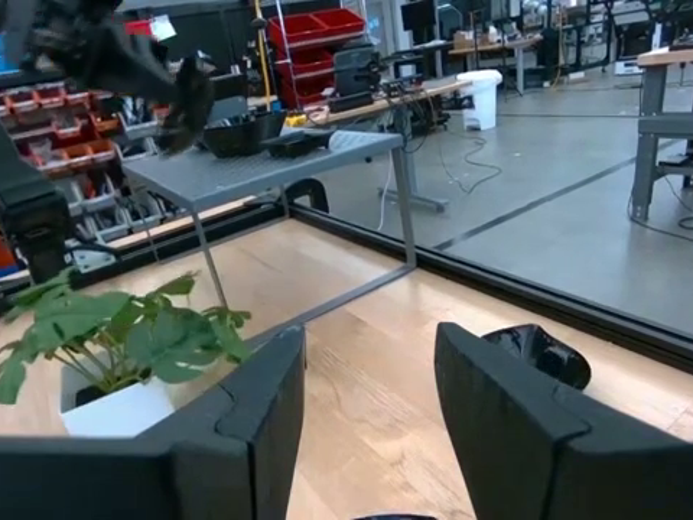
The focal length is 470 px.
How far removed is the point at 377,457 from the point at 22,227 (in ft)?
1.80

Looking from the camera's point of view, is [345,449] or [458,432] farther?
[345,449]

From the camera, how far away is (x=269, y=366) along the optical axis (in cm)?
8.1

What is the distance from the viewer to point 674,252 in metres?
2.21

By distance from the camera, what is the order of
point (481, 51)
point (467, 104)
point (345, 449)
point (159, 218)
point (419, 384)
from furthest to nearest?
1. point (481, 51)
2. point (467, 104)
3. point (159, 218)
4. point (419, 384)
5. point (345, 449)

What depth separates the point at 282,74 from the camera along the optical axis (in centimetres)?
456.3

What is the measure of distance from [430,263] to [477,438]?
460 mm

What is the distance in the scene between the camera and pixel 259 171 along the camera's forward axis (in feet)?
1.43

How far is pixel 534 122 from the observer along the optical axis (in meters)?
4.90

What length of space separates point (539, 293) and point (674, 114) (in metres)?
2.39

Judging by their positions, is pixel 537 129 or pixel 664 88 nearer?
pixel 664 88

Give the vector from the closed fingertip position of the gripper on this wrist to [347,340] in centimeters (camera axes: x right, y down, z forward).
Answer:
(-0.4, 5.6, 32.5)

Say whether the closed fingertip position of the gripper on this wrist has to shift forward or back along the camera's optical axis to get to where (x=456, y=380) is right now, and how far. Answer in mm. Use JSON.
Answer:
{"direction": "back", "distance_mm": 18}

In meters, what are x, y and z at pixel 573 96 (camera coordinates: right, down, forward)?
(2.606, -1.885, 5.496)

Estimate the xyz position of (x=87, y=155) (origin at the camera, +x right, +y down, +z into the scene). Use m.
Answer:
(-1.133, -0.457, 1.966)

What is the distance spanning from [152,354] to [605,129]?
476.0 cm

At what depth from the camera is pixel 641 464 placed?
0.05 metres

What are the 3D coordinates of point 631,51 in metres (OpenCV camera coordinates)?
(3.517, -2.581, 5.937)

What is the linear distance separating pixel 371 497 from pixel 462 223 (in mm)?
2739

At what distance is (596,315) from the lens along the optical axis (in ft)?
1.27

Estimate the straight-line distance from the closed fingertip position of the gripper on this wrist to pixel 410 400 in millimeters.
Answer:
258

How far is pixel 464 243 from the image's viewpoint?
8.678 ft

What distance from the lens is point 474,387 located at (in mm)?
83

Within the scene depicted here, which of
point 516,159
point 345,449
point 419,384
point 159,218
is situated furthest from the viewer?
point 516,159

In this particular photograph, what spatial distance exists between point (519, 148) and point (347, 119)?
7.344ft

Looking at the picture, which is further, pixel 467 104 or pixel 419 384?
pixel 467 104

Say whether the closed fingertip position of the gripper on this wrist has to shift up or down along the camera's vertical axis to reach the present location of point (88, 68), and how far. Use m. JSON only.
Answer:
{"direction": "up", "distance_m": 0.175}
